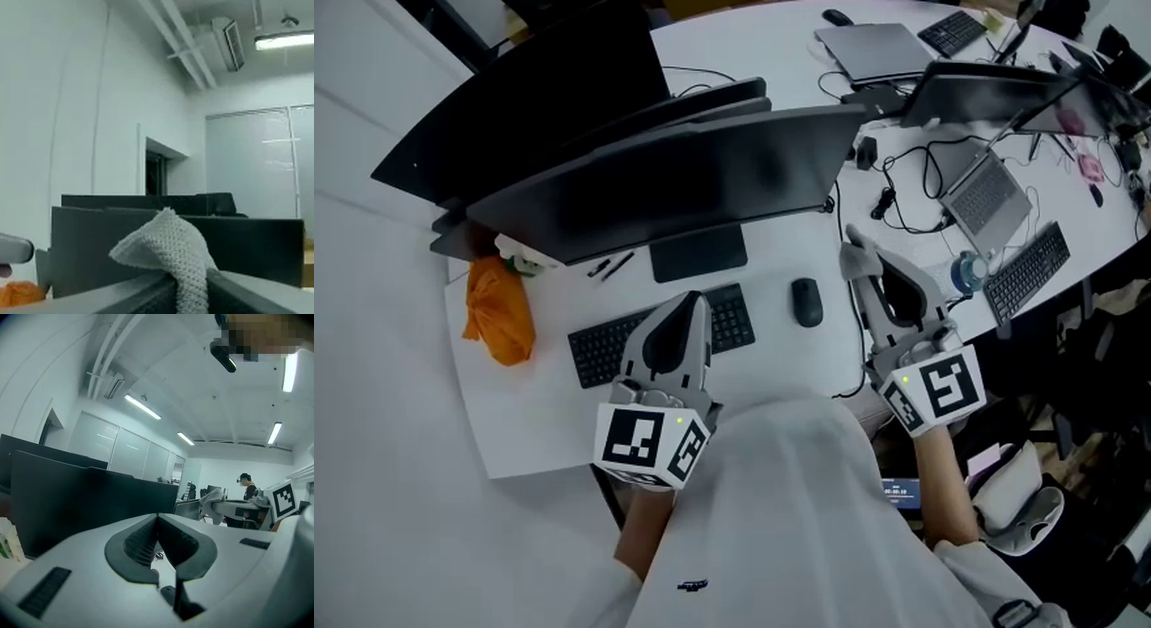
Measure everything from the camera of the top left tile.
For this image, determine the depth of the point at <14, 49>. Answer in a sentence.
Along the camera's viewing axis, the point at <14, 49> is 96.8 cm out.
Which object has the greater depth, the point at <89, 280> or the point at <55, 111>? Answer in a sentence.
Between the point at <89, 280> and the point at <55, 111>, the greater distance from the camera belongs to the point at <55, 111>.
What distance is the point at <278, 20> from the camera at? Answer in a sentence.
The depth at the point at <278, 20> is 247.0 cm.
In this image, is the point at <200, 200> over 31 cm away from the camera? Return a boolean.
true
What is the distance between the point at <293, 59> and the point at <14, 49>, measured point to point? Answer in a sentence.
The point at <293, 59> and the point at <14, 49> sit about 322.8 cm from each other.
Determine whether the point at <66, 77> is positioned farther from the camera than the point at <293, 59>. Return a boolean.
false
